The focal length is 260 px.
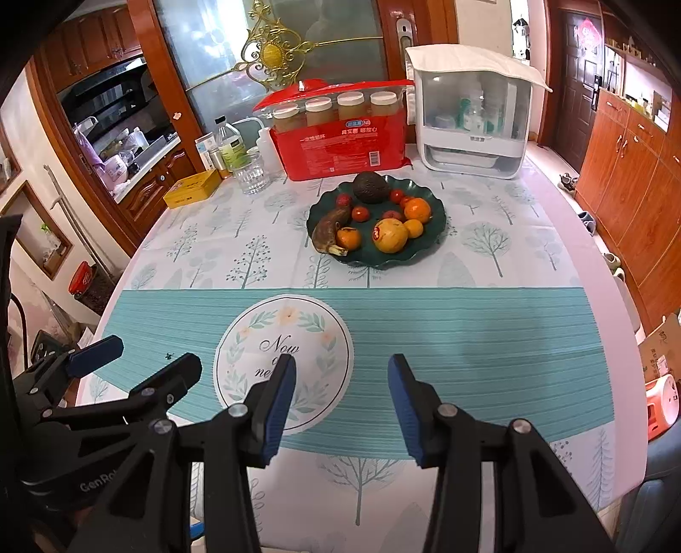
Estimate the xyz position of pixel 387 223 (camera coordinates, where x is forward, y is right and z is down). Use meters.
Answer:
(0.368, 0.067, -0.101)

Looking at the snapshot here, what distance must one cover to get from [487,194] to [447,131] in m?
0.158

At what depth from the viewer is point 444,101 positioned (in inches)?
15.68

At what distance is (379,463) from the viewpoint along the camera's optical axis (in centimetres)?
24.0

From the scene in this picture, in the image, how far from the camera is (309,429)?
27.5 centimetres

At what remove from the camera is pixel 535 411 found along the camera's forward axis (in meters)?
0.229

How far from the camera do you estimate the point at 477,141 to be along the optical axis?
42.1cm

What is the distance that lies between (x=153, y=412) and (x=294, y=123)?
547 millimetres

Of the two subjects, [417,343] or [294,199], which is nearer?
[417,343]

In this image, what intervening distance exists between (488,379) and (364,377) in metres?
0.155

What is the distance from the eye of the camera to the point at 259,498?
0.227 meters

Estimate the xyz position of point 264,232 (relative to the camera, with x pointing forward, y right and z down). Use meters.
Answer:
(0.495, -0.153, -0.120)

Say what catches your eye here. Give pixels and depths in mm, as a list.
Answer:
- dark green plate (420, 245): 380 mm
- white cabinet (473, 119): 403 mm
- avocado (371, 187): 446 mm
- large labelled orange fruit (390, 235): 362 mm
- browned banana (328, 234): 378 mm
- red paper-cup pack (341, 136): 479 mm

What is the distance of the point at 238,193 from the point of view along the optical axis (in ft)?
2.032

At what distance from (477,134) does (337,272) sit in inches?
16.23

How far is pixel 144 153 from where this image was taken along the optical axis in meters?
1.183

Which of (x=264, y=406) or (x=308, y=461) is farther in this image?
(x=308, y=461)

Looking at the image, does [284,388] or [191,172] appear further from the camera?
[191,172]
